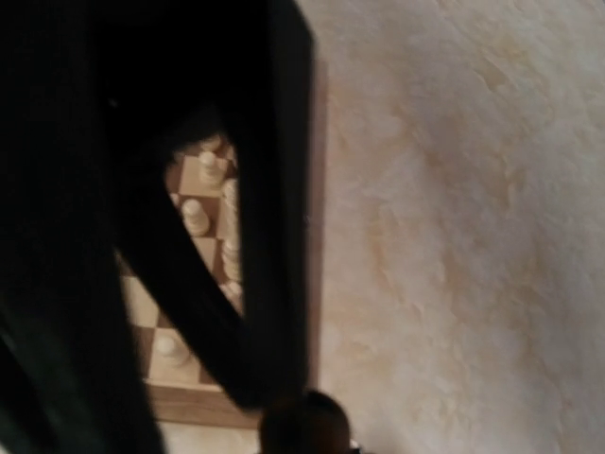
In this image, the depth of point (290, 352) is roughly 0.09 meters.
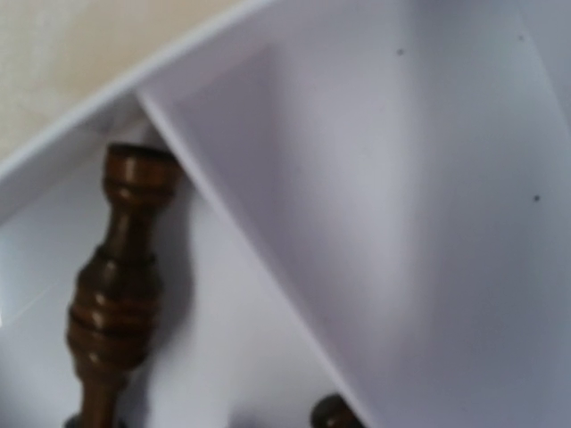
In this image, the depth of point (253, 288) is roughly 0.09 meters.
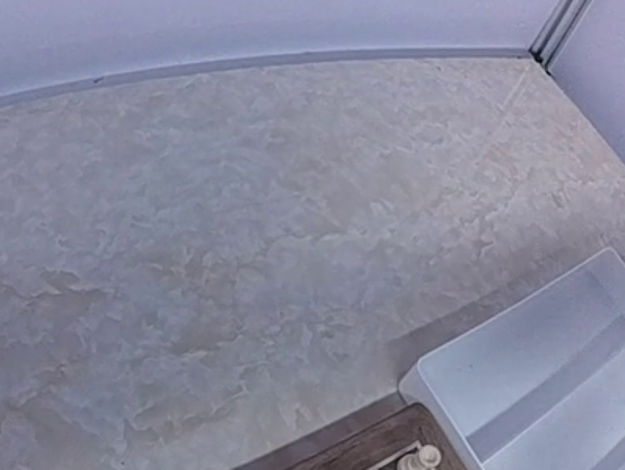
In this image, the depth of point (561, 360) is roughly 0.42 meters.
